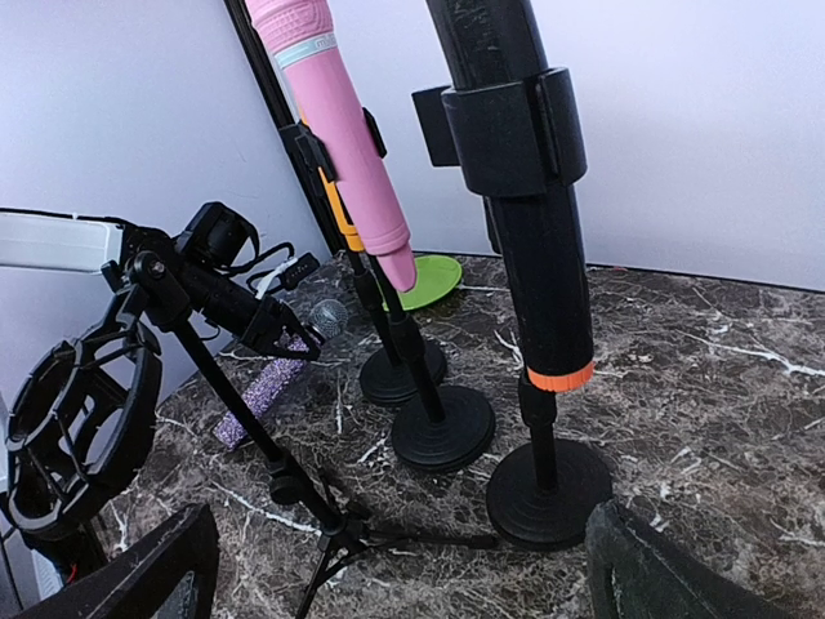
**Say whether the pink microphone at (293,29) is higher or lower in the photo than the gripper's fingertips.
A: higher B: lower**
A

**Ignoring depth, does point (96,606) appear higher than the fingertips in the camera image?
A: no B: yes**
A

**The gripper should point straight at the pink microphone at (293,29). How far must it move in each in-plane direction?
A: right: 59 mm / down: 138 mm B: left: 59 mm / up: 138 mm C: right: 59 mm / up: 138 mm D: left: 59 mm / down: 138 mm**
B

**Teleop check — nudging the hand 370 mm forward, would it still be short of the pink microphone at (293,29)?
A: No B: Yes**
A

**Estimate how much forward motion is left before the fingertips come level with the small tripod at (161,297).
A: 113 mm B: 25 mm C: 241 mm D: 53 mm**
A

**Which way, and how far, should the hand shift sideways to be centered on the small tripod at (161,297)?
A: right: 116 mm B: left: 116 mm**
B

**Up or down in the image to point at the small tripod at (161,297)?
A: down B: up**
B

